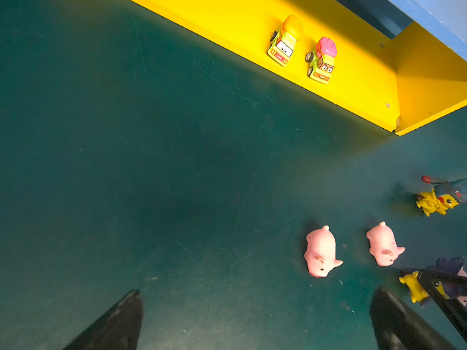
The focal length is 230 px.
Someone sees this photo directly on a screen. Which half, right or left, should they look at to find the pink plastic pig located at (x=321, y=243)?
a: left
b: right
b: right
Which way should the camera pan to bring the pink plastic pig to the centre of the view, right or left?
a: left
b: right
b: right
